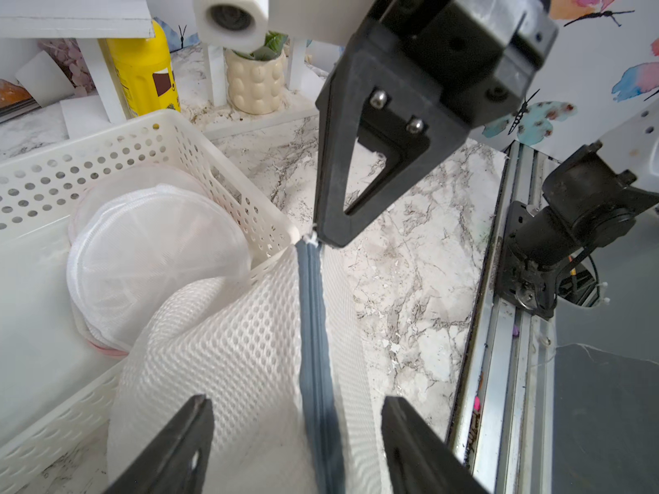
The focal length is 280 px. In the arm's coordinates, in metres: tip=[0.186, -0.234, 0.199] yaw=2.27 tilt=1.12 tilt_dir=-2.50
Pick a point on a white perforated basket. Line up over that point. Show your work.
White perforated basket: at (5, 385)
Where the gripper would land: (293, 414)
Offset right in the picture ≈ -0.233 m
Offset up in the picture ≈ 0.040 m
Picture right, in the arm's axes = (cos(yaw), sin(yaw)) = (cos(2.27), sin(2.27)) = (-0.644, 0.765)
Picture up, in the arm's axes = (-sin(yaw), cos(yaw)) = (-0.765, -0.644)
Move = offset right × picture right + offset up × picture up = -0.233 × (-0.644, 0.765) + 0.040 × (-0.765, -0.644) = (0.119, -0.204) m
Target = tip + move = (0.186, -0.234) + (0.119, -0.204) = (0.305, -0.438) m
Distance to move = √(0.119² + (-0.204)²) = 0.236 m
Lined up already (within 0.02 m)? 0.236 ≥ 0.02, so no
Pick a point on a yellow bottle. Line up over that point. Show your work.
Yellow bottle: at (142, 59)
Where the gripper would land: (293, 414)
Offset right in the picture ≈ -0.190 m
Offset up in the picture ≈ 0.379 m
Picture right, in the arm's axes = (cos(yaw), sin(yaw)) = (cos(2.27), sin(2.27)) = (-0.644, 0.765)
Picture up, in the arm's axes = (-sin(yaw), cos(yaw)) = (-0.765, -0.644)
Move = offset right × picture right + offset up × picture up = -0.190 × (-0.644, 0.765) + 0.379 × (-0.765, -0.644) = (-0.168, -0.389) m
Target = tip + move = (0.186, -0.234) + (-0.168, -0.389) = (0.018, -0.623) m
Distance to move = √((-0.168)² + (-0.389)²) = 0.424 m
Lined up already (within 0.02 m)? 0.424 ≥ 0.02, so no
